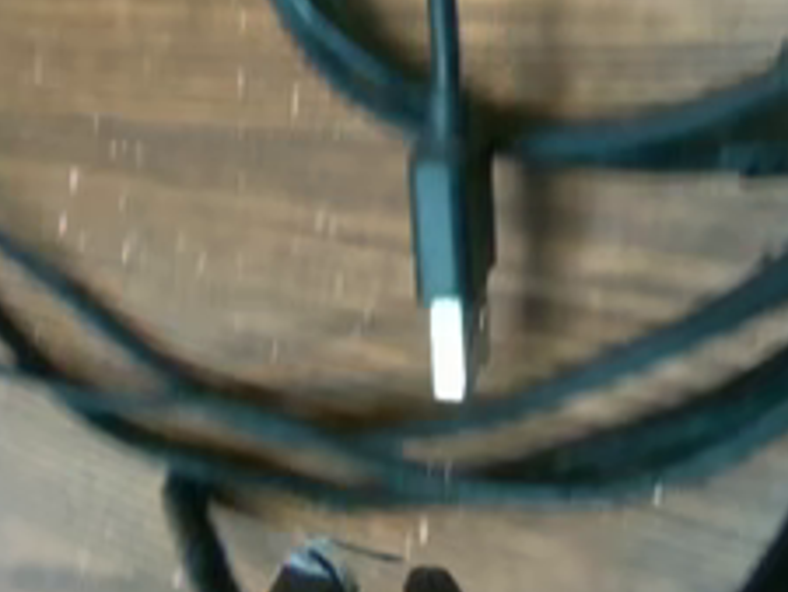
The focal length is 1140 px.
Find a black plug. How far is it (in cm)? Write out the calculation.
Location: (453, 180)
Endpoints: (451, 141), (451, 401)
Span in pixels = 401 - 141 = 260 px
Real span ≈ 3.5 cm
Depth = focal length · real span / span in pixels = 1140 · 3.5 / 260 = 15.3 cm
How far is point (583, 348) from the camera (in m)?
0.15
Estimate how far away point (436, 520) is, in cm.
17.2
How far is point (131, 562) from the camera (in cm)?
22.9
